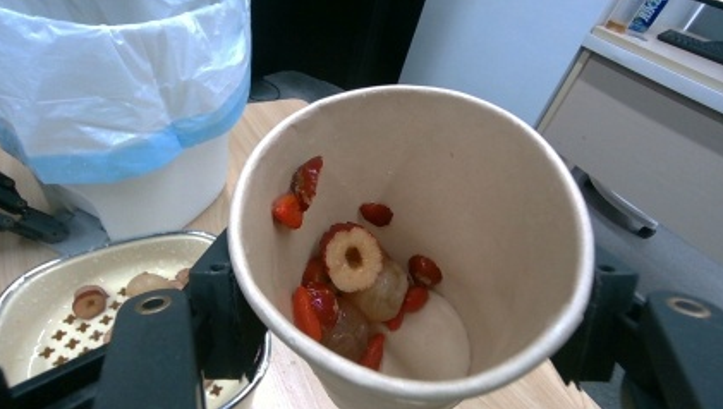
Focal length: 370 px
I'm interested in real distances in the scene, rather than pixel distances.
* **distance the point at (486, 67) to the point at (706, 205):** 859 millimetres.
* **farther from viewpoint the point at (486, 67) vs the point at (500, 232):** The point at (486, 67).
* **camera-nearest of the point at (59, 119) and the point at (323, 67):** The point at (59, 119).
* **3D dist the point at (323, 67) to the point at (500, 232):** 1810 millimetres.
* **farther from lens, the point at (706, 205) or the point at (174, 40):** The point at (706, 205).
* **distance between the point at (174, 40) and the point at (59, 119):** 99 millimetres.
